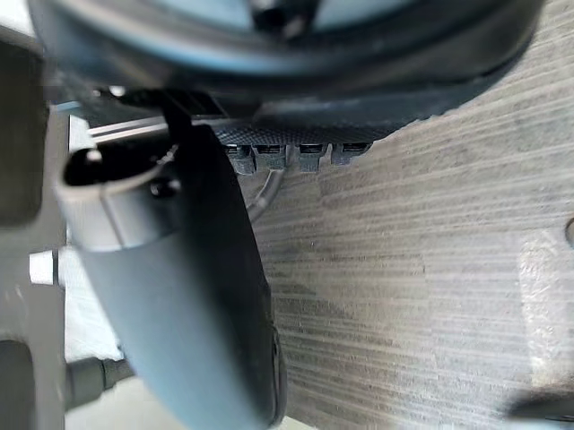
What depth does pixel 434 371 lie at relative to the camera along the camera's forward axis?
21.30 inches

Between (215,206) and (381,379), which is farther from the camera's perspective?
(381,379)

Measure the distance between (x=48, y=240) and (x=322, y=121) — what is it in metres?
0.330

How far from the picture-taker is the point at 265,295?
0.234 ft

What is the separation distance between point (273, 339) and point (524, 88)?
24.19 inches

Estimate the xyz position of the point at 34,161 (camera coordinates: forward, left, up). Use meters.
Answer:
(0.268, 0.255, 0.056)

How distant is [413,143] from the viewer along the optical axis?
0.546 metres

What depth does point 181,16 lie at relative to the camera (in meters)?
0.043

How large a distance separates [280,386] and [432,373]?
61.0 centimetres

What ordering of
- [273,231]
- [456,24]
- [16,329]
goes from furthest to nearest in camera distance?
[273,231]
[16,329]
[456,24]

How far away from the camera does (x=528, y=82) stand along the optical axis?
0.454 metres

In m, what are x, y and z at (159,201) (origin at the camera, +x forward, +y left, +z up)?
(0.046, 0.022, 0.003)

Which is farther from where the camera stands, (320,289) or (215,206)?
(320,289)

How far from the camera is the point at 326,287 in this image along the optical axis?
26.14 inches

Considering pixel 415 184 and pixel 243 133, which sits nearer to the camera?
pixel 243 133

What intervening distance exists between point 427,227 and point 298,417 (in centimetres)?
59.8

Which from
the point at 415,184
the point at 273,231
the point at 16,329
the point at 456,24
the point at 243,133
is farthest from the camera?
the point at 273,231

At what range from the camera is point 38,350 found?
24.6 centimetres

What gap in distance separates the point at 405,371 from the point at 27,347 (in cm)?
62.1

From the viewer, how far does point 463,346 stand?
51.5 centimetres

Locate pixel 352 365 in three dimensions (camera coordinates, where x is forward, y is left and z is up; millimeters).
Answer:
(634, -147, -347)

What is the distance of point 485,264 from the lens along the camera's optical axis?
0.492m

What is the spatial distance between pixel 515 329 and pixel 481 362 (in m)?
0.088
